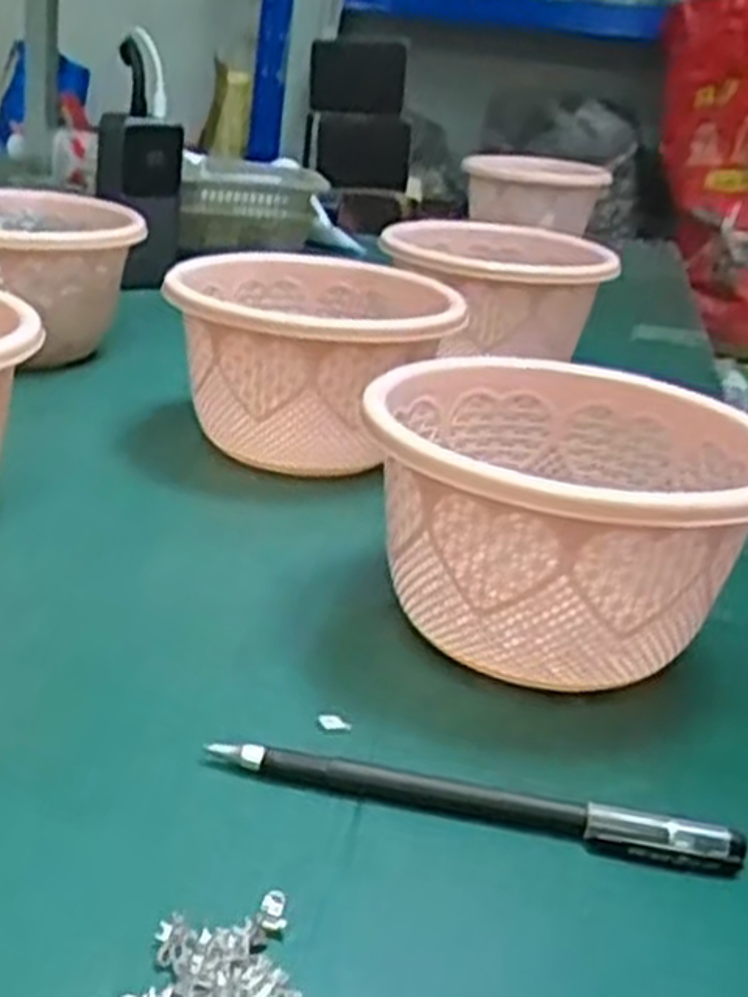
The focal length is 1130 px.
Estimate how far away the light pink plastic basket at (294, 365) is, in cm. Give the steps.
Edges: (164, 298), (463, 298)
Physical size ~ 15.4 cm
Size in the image = 463 - 164 = 299 px
Depth = focal length * physical size / size in the image = 1130 * 15.4 / 299 = 58.2 cm
